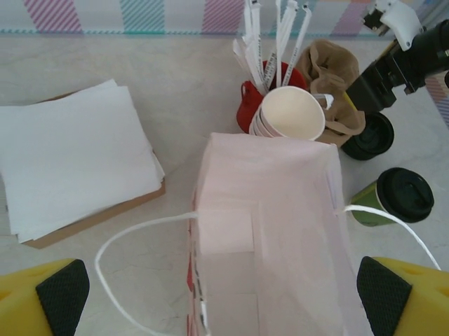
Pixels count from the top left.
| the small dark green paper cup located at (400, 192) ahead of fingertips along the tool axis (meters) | 0.28 |
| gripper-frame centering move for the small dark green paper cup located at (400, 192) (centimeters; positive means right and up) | (27, -14) |
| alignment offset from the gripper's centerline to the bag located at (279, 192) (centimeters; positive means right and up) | (8, -11) |
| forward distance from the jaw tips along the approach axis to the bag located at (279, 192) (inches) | 9 |
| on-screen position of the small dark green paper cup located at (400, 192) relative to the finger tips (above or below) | above |
